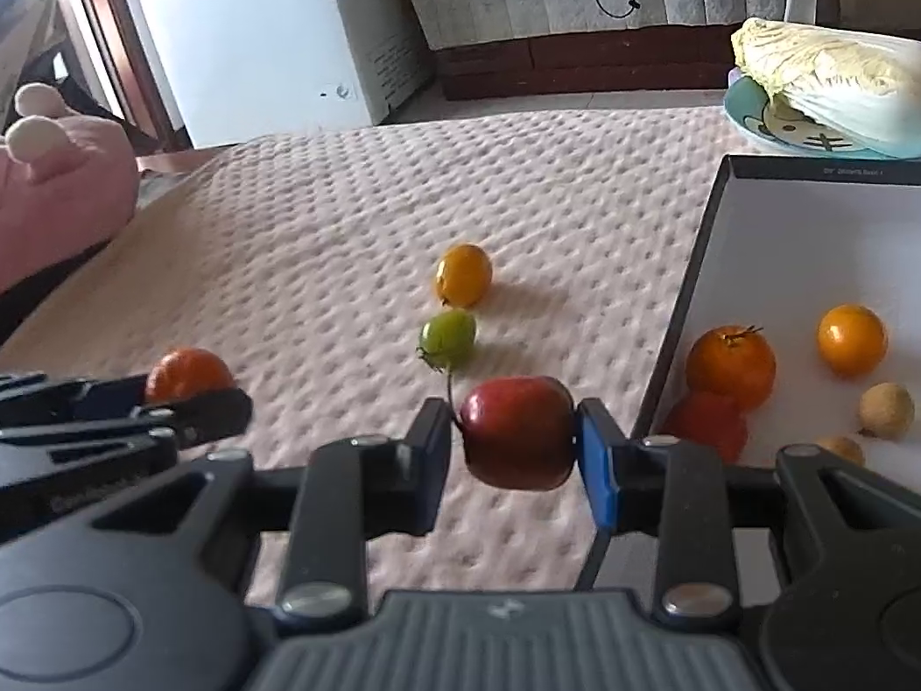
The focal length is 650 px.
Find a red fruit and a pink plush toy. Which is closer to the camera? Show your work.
Red fruit: pixel (521, 420), depth ≈ 12.7 cm
Pink plush toy: pixel (49, 191), depth ≈ 48.9 cm
Comparison: 12.7 < 48.9
Closer to the camera: red fruit
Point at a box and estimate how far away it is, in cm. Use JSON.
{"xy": [919, 243], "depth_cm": 32.8}
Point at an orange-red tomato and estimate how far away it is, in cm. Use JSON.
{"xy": [729, 362], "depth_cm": 25.4}
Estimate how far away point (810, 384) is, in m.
0.269
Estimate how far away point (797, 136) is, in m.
0.464
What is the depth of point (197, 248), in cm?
51.5
